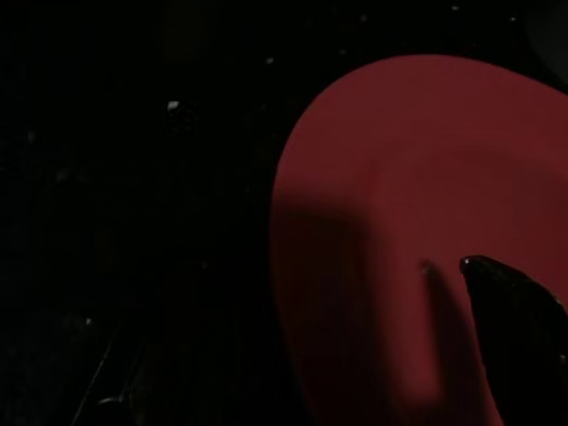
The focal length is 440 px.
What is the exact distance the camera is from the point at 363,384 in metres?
0.105

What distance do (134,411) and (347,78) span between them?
13.3cm

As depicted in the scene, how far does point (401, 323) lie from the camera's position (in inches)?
4.87

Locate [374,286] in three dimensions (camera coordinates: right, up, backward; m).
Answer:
(0.026, -0.021, -0.127)

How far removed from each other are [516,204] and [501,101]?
2.08 inches

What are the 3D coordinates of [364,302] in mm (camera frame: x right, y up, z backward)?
(23, -25, -122)

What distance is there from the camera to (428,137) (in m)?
0.174

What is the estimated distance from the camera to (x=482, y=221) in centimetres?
15.5

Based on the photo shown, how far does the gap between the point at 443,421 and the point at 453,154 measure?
4.16 inches

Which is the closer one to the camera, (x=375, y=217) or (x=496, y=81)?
(x=375, y=217)

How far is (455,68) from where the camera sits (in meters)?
0.190

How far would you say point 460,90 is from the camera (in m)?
0.188

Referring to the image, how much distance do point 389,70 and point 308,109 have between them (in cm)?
4.9

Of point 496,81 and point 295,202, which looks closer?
point 295,202

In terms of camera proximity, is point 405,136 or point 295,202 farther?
point 405,136

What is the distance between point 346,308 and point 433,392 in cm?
3.2

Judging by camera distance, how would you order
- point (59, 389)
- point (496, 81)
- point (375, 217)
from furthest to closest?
point (496, 81) > point (375, 217) > point (59, 389)

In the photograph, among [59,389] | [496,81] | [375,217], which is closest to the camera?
[59,389]

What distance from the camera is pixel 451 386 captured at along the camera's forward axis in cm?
11.5

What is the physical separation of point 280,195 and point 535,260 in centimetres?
9.3

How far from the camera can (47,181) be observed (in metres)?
0.129

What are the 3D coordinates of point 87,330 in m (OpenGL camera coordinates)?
(-0.048, -0.029, -0.109)

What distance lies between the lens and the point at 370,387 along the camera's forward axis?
10.5 cm
